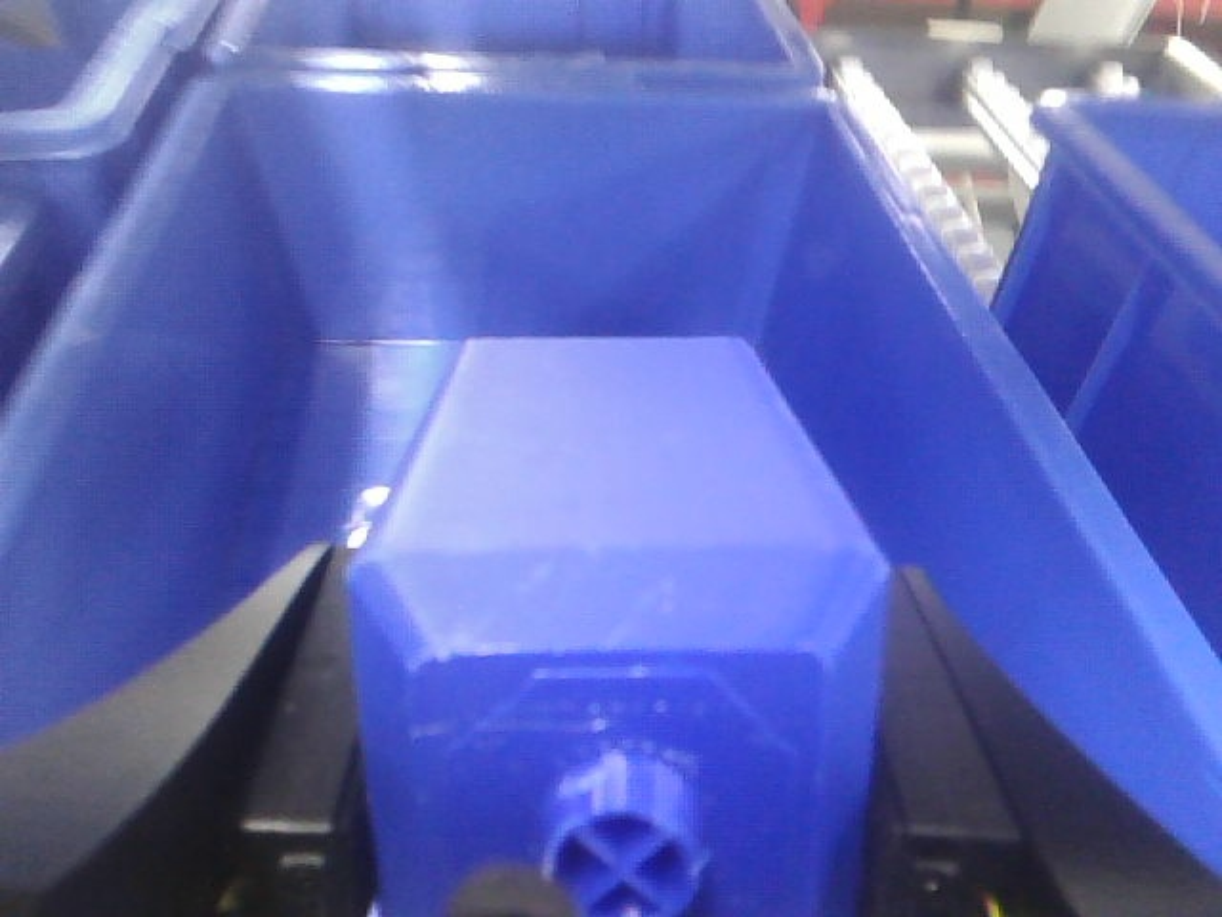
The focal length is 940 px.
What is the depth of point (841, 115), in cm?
51.0
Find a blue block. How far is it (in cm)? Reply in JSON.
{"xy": [617, 587], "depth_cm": 7.7}
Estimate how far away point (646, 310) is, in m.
0.59
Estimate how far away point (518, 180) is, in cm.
53.4
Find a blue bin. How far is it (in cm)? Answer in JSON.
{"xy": [621, 39], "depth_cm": 90.8}
